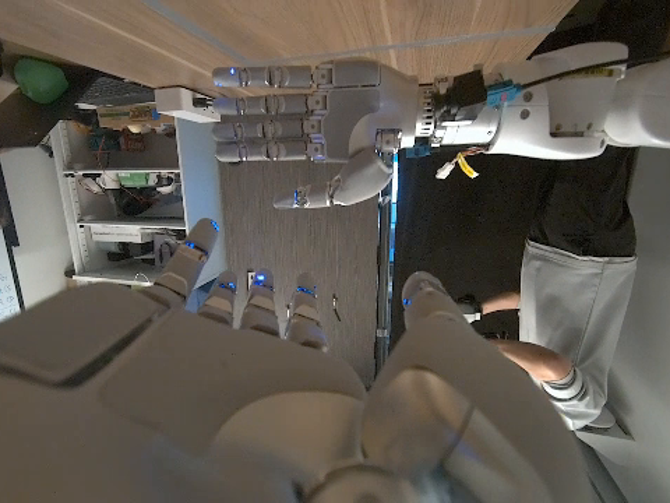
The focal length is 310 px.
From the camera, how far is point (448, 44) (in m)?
0.452

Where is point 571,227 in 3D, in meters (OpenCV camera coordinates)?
(0.634, -0.059, 0.856)

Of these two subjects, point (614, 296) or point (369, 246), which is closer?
point (614, 296)

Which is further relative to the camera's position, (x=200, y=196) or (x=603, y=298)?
(x=200, y=196)

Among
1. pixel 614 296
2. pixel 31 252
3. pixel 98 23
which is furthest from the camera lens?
pixel 31 252

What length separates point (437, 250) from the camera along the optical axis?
4.551 feet

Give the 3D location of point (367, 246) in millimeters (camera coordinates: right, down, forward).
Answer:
(152, -19, 1460)

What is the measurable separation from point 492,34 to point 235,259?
124.3 cm

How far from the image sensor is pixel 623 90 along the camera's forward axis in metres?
0.274

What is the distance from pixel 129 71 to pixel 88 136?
1.625m

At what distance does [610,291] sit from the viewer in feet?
2.709

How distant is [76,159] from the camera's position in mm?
1724

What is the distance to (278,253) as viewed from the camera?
142.5 centimetres

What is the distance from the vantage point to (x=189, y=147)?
1345 mm

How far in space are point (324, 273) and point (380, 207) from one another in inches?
15.08

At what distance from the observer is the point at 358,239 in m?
1.447

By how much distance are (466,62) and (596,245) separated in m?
0.620

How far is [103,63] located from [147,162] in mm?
1473

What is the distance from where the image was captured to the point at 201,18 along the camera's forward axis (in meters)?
0.378

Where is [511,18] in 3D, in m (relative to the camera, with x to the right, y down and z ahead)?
(0.211, -0.258, 0.386)

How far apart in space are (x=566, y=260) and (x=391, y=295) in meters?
0.771

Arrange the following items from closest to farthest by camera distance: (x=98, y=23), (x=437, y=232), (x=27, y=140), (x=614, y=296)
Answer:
(x=98, y=23) → (x=27, y=140) → (x=614, y=296) → (x=437, y=232)

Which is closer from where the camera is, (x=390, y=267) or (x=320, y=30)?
(x=320, y=30)
